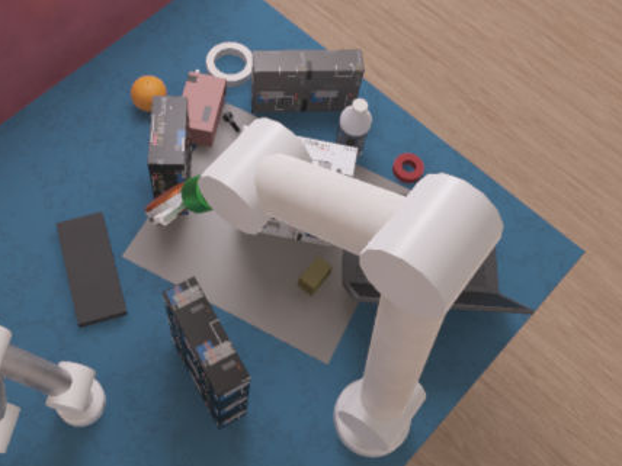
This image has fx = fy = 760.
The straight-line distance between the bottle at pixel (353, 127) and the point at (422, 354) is 2 ft.
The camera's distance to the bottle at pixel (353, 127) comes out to 5 ft.
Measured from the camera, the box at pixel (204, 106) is 5 ft away.
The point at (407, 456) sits 5 ft from the camera.
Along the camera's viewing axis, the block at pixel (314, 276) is 5 ft out.
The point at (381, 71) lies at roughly 9 ft from the camera.
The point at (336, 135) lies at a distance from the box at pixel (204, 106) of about 1 ft.
